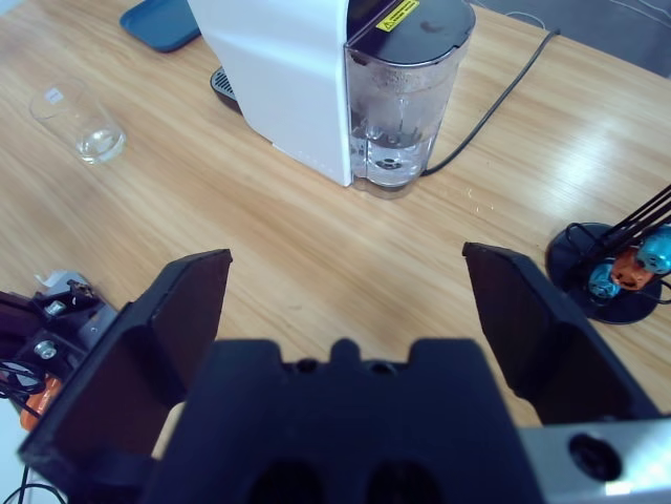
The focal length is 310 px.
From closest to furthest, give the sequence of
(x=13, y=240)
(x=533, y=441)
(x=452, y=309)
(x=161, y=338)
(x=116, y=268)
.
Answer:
(x=533, y=441) → (x=161, y=338) → (x=452, y=309) → (x=116, y=268) → (x=13, y=240)

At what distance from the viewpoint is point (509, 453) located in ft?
0.14

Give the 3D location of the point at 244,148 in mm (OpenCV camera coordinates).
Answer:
(-133, -158, 417)

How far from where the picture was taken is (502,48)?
464mm

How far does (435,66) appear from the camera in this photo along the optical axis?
22.2 centimetres

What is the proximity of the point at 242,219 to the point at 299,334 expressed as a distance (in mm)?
157

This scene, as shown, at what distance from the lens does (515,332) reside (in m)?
0.09

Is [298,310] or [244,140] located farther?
[244,140]

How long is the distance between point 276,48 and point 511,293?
288 mm

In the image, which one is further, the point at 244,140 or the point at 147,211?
the point at 244,140

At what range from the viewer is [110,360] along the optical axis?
0.210ft

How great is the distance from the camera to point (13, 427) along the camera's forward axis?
0.966ft

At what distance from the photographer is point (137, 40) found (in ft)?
1.74

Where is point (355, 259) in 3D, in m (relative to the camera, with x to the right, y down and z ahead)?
(0.013, -0.008, 0.344)

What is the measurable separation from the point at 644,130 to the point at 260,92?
48.3 cm

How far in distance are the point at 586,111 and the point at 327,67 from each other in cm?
37.4

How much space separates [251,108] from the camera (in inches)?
15.03
